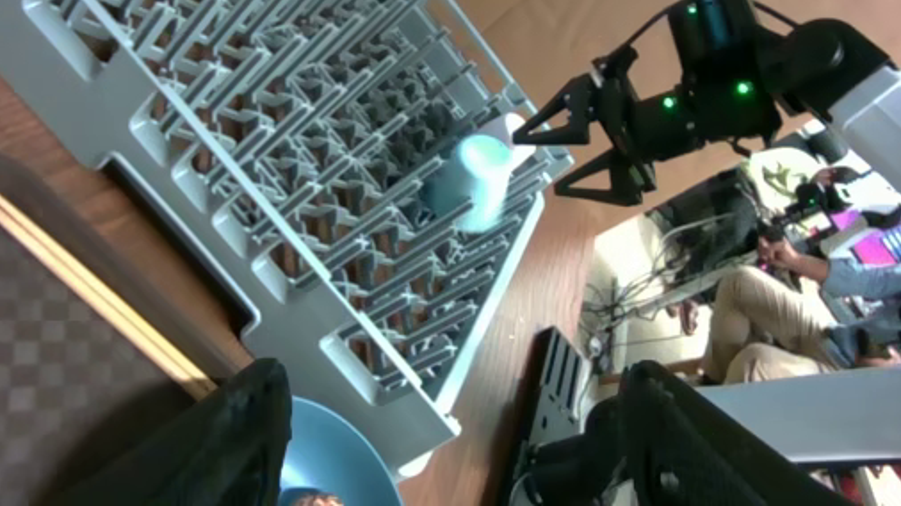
The distance separating the bowl @ (332, 464) from the fingertips is 34 cm.
